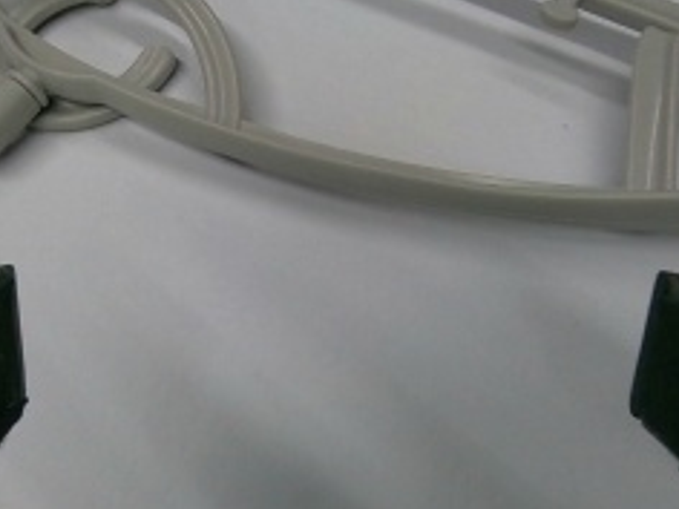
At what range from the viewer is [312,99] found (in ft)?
0.598

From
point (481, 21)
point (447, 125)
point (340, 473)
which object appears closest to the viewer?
point (340, 473)

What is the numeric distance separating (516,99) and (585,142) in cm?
2.2

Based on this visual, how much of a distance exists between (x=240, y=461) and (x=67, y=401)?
4.2 cm

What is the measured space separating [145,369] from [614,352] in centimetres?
10.4

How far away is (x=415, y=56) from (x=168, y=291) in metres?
0.103

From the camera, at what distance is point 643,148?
6.24 inches

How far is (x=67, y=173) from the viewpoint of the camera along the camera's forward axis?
169 millimetres

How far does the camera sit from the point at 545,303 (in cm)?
15.1

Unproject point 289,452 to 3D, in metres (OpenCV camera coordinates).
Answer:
(-0.011, 0.042, 0.133)

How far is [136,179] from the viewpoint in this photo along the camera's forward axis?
16.8 centimetres

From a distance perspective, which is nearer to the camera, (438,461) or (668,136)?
(438,461)

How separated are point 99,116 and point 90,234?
0.039 meters

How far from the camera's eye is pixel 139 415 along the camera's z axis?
13.6 centimetres

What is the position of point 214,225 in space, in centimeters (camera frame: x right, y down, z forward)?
(-3.3, -0.8, 16.0)

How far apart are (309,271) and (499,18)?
0.106m

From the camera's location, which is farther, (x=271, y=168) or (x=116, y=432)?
(x=271, y=168)

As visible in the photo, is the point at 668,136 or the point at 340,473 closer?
the point at 340,473

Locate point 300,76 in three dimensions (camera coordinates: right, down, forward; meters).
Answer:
(-0.012, -0.054, 0.187)

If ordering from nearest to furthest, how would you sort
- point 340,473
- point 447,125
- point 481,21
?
point 340,473 < point 447,125 < point 481,21

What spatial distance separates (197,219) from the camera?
0.530 feet

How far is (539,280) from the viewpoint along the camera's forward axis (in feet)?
0.504

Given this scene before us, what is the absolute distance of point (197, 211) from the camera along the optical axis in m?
0.163
